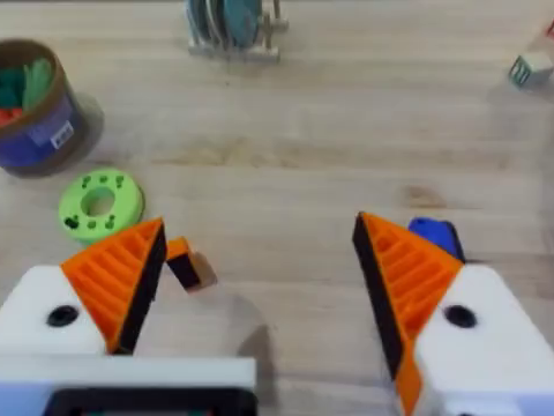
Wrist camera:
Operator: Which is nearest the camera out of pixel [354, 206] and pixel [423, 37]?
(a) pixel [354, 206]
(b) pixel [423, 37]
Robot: a
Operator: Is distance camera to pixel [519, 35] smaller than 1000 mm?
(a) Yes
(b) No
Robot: a
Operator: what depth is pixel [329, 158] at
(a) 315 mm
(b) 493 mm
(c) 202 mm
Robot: b
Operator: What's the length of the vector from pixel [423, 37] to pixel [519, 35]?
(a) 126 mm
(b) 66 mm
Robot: a
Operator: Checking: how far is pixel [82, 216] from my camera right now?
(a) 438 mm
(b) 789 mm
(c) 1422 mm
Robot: a
